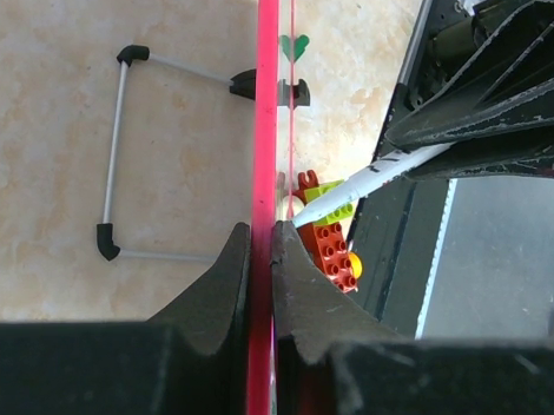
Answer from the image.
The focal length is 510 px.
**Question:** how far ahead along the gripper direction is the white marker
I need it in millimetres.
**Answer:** 51

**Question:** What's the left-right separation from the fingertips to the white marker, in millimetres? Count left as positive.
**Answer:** -52

